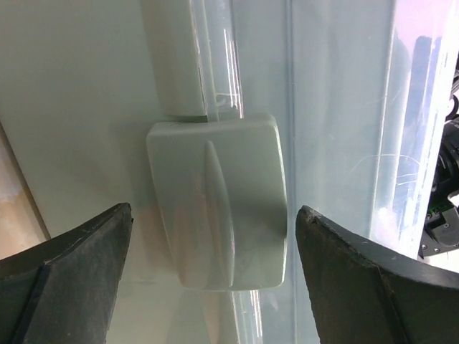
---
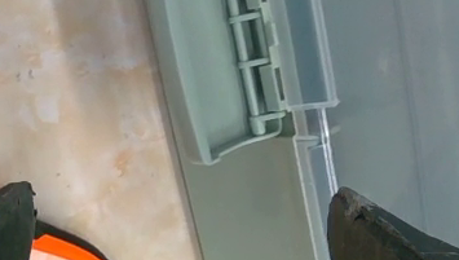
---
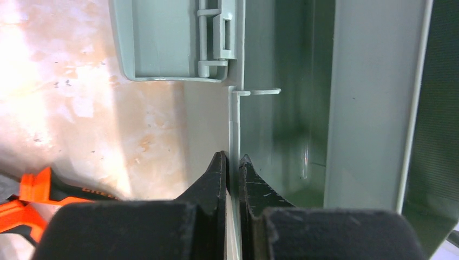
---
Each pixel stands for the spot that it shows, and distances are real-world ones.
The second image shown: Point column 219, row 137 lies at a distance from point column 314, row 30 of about 60 millimeters.
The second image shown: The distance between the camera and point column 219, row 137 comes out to 241 millimeters.
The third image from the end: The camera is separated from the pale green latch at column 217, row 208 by 133 millimeters.
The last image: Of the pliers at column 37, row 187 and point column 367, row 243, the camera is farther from the pliers at column 37, row 187.
